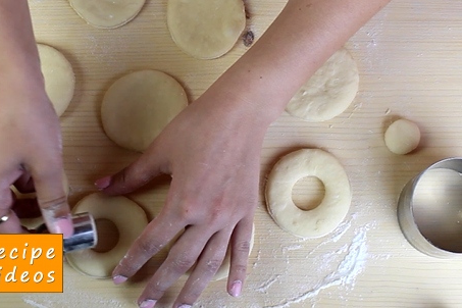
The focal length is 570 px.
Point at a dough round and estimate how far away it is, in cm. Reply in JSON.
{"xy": [328, 203], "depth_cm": 51.2}
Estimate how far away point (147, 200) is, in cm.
51.9
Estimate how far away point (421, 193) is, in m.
0.52
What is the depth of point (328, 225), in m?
0.51
